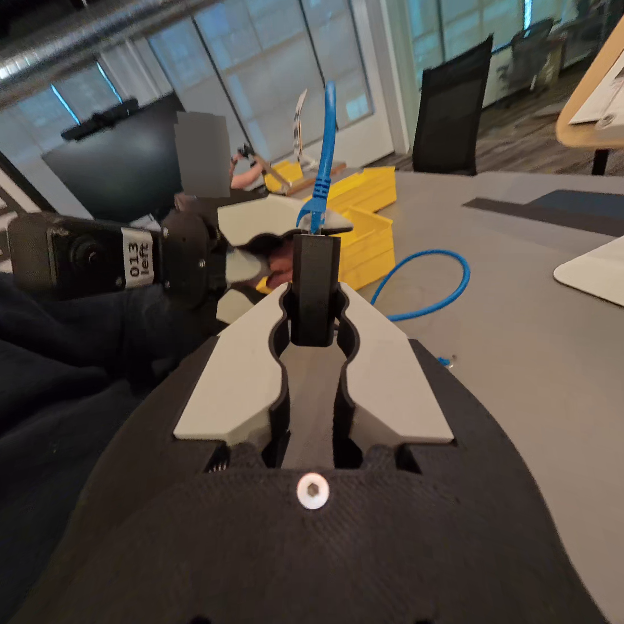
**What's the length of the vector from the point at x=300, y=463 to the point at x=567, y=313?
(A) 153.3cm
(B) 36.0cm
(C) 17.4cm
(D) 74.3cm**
B

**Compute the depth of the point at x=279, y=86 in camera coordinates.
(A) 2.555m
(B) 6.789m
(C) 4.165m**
C

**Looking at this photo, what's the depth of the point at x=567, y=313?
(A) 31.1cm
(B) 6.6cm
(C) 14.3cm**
A

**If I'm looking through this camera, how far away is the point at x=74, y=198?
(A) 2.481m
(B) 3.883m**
B

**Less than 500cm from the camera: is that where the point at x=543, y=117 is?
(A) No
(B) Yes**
B

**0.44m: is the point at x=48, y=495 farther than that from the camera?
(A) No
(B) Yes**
A

